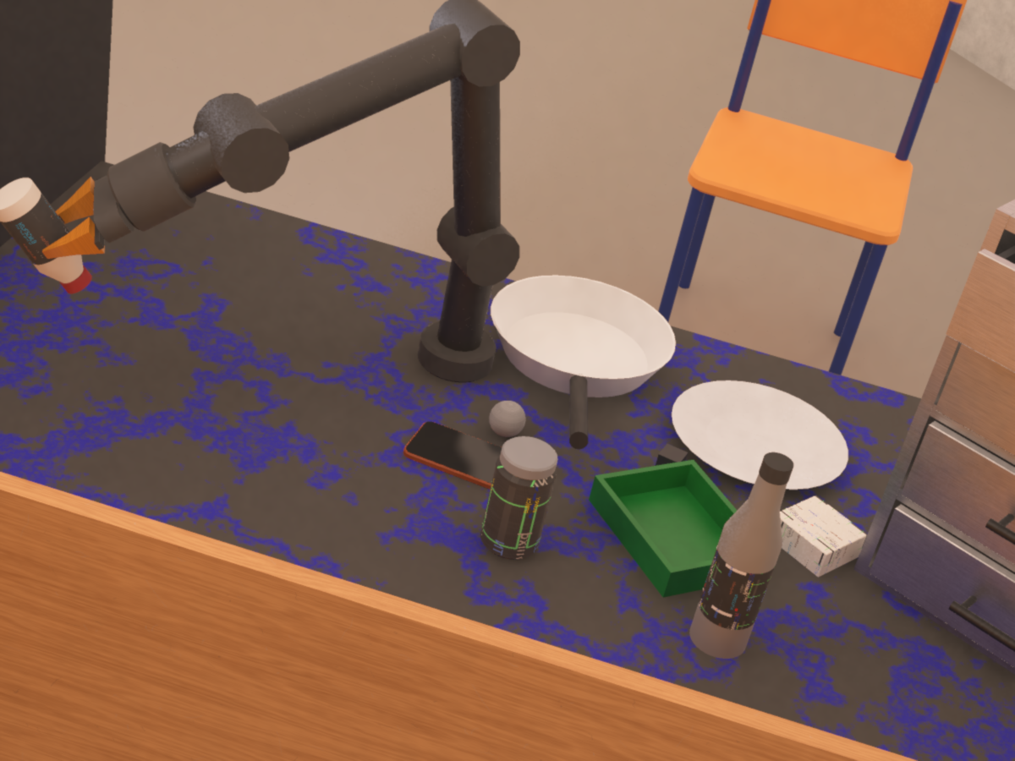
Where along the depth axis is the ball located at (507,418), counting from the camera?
6.1 ft.

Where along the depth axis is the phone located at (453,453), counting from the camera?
6.0 ft.

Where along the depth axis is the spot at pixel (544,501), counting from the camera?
5.5 ft.

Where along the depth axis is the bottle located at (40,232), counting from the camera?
5.2 ft.

